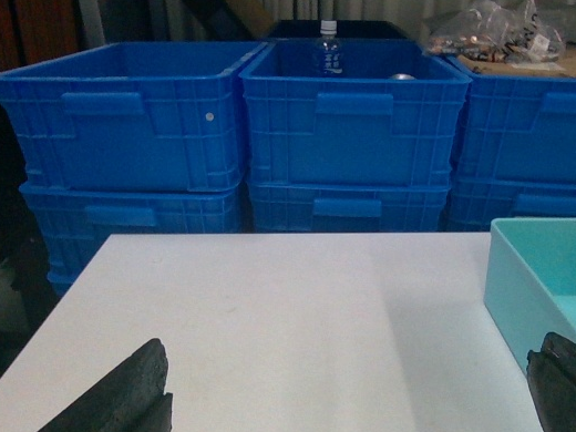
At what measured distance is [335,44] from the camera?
2.936 ft

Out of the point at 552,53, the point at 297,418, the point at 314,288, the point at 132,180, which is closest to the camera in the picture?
the point at 297,418

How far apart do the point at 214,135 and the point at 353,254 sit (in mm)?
244

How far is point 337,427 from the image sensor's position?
0.354 meters

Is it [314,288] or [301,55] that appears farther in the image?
[301,55]

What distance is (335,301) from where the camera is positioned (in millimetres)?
503

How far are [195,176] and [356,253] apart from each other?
247 millimetres

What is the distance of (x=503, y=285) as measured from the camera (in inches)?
16.95

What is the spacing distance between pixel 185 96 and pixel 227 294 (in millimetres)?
256

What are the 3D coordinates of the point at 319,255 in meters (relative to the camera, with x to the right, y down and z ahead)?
(0.043, 0.053, 0.595)

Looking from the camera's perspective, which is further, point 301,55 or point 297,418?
point 301,55

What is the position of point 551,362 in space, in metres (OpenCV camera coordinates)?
(0.055, 0.031, 0.088)

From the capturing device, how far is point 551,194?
678 millimetres

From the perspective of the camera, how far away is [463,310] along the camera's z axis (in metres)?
0.479

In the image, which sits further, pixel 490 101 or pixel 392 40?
pixel 392 40

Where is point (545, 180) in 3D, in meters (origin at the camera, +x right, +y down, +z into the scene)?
(0.400, -0.057, 0.675)

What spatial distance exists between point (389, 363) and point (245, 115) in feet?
1.367

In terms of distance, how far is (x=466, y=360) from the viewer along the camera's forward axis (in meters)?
0.413

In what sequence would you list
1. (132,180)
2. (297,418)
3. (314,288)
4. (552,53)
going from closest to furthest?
1. (297,418)
2. (314,288)
3. (132,180)
4. (552,53)

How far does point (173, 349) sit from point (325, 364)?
0.151 m

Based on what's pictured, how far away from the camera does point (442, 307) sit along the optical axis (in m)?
0.486

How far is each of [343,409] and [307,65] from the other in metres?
0.762

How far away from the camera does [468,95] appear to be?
647 mm
